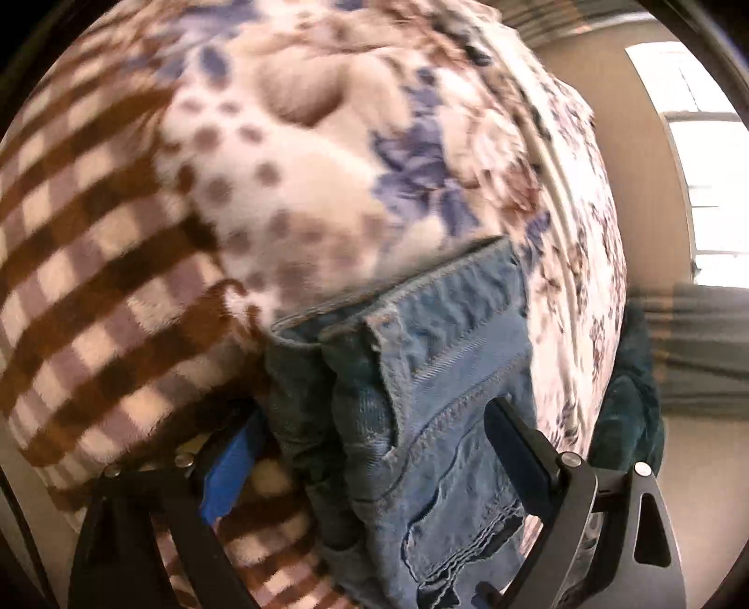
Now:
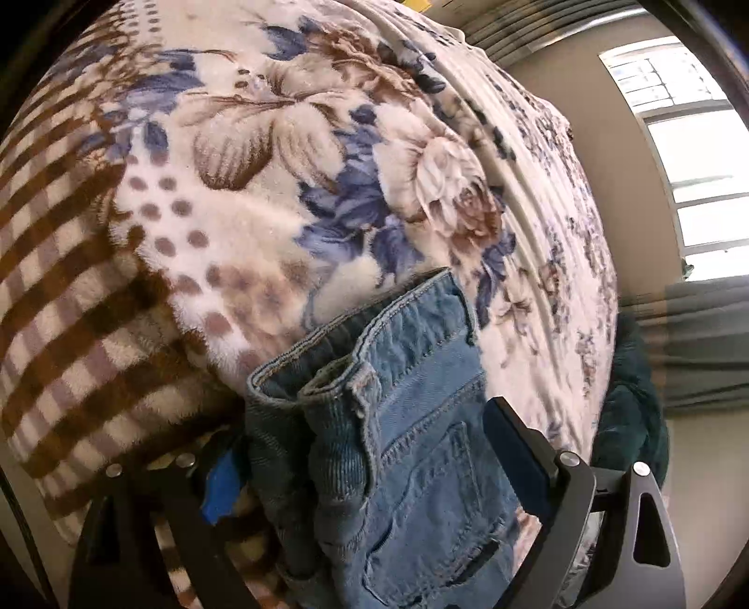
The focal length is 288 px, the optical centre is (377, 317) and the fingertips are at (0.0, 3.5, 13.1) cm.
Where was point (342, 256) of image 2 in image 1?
[412, 213]
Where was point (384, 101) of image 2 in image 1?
[440, 66]
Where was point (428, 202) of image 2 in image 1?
[481, 170]
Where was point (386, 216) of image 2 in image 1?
[445, 179]
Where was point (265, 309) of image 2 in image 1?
[336, 266]
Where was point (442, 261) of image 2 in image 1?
[495, 230]
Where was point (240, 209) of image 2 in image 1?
[313, 148]
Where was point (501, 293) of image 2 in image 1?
[539, 269]
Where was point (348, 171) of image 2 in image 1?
[415, 127]
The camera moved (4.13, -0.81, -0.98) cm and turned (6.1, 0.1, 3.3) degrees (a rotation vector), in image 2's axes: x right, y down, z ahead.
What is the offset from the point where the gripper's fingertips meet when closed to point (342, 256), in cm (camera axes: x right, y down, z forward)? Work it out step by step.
In image 1: (412, 213)
Lens distortion: small
Without the rotation = (412, 213) rotated by (-6.1, -0.1, -3.3) degrees = (405, 245)
Shift in x = 405 - 342 = 63 px
Pixels from centre = 405 - 377 = 28 px
Depth = (focal length * move right - pixels from centre * move ahead) / shift = (288 * 4.13 - 28 * (-0.98)) / 63 = (1189.44 - (-27.44)) / 63 = 1216.88 / 63 = 19.3 cm
Right of the camera = (x - centre x) * depth / focal length = (342 - 377) * 19.3 / 288 = -2.3 cm
Down from the camera = (y - centre y) * depth / focal length = (256 - 317) * 19.3 / 288 = -4.1 cm
Offset = (right, down, depth) - fingertips = (-2.3, -4.1, 19.3) - (0.0, 3.5, 13.1) = (-2.3, -7.6, 6.2) cm
Is that point where the fingertips would close? no
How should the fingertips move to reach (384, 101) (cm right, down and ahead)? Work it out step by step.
In image 1: (440, 66)
Lens distortion: too large to triangulate
Estimated depth ≈ 22.4 cm
Right of the camera ≈ 0.7 cm
Down from the camera ≈ -21.2 cm
Offset = (right, down, depth) - fingertips = (0.7, -21.2, 22.4) - (0.0, 3.5, 13.1) = (0.7, -24.7, 9.3) cm
Is that point where the fingertips would close? no
